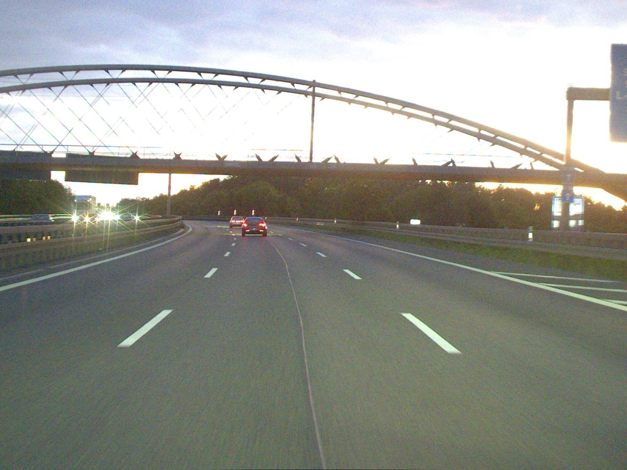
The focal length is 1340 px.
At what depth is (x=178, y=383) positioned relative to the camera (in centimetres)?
1229

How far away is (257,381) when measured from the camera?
40.6ft

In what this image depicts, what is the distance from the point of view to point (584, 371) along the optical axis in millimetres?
13409

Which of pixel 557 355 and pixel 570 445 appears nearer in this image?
pixel 570 445

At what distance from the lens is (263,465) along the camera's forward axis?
8.28m

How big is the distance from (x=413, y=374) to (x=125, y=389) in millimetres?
2922

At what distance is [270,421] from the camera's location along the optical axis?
395 inches

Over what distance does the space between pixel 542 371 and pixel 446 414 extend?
3318 millimetres

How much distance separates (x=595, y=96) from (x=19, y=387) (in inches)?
2166

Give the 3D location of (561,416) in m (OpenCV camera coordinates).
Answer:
(1.88, 1.37, 10.20)

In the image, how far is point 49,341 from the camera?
1601 cm

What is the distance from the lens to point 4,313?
20348mm

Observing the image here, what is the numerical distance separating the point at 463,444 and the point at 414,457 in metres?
0.66

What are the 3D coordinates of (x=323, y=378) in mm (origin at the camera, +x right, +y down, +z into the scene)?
(91, 1348, 12695)

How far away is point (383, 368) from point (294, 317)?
261 inches

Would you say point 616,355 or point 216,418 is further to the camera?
point 616,355

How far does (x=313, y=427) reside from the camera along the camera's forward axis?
9714 millimetres

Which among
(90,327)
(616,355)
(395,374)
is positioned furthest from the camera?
(90,327)

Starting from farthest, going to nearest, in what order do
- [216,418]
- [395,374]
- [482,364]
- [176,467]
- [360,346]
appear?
1. [360,346]
2. [482,364]
3. [395,374]
4. [216,418]
5. [176,467]

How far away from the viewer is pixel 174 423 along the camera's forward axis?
990 centimetres

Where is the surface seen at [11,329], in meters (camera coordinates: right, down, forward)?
(-3.99, 1.24, 17.73)

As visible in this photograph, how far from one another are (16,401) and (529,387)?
4.52 metres

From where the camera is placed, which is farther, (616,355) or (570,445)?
(616,355)
